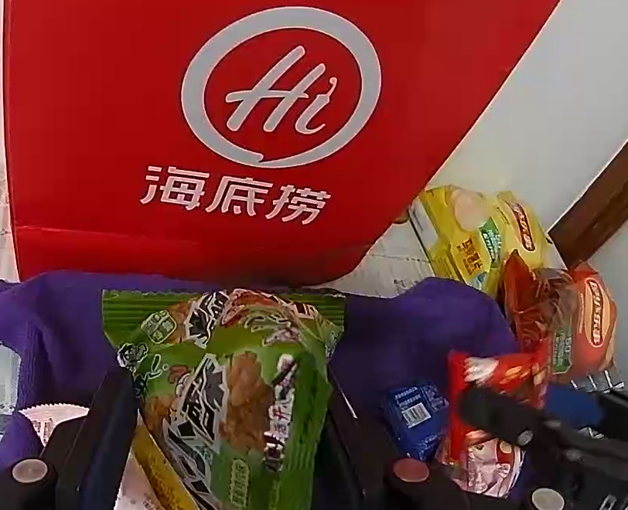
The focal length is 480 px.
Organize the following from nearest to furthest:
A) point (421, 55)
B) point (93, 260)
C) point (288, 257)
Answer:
point (421, 55) < point (93, 260) < point (288, 257)

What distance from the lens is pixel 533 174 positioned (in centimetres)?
53.1

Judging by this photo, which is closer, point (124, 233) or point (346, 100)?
point (346, 100)

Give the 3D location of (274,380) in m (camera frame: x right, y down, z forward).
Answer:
(-0.007, 0.024, 0.088)

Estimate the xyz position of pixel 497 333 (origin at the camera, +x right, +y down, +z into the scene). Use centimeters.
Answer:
(14.5, 5.9, 34.7)

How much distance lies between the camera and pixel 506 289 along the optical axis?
383mm

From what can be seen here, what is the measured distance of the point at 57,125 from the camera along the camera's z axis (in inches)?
6.61

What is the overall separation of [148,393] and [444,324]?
0.887 feet

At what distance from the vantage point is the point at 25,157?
0.578 ft

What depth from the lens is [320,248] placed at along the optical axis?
0.289 meters

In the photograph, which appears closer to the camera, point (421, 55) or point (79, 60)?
point (79, 60)

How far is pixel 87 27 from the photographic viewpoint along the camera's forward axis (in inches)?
5.40

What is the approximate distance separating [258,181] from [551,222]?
57.8 centimetres

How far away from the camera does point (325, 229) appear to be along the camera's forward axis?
0.897 ft

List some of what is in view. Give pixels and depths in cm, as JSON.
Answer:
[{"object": "purple cloth", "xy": [56, 326], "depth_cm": 20.7}, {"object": "tall red paper bag", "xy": [242, 32], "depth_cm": 15.7}, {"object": "green triangular snack packet", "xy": [234, 419], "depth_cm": 9.1}]

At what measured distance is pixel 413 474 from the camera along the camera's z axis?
0.257 feet

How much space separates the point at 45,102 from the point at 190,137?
6.4 centimetres

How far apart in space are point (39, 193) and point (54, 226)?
0.026 m
